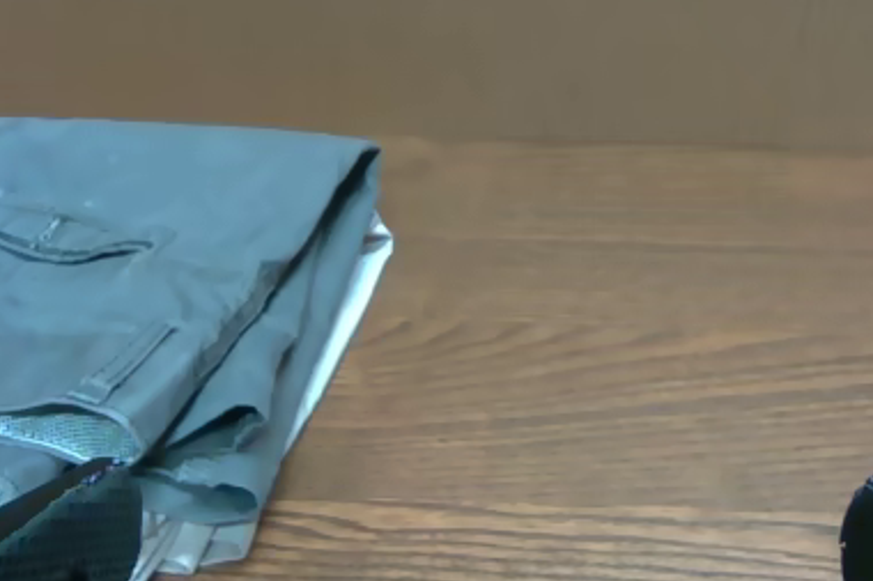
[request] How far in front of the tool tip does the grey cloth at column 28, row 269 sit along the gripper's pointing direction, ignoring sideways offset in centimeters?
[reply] approx. 20.9 centimetres
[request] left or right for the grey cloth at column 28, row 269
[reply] left
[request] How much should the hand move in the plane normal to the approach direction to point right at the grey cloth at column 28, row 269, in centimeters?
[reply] left 20.2 centimetres and down 8.0 centimetres
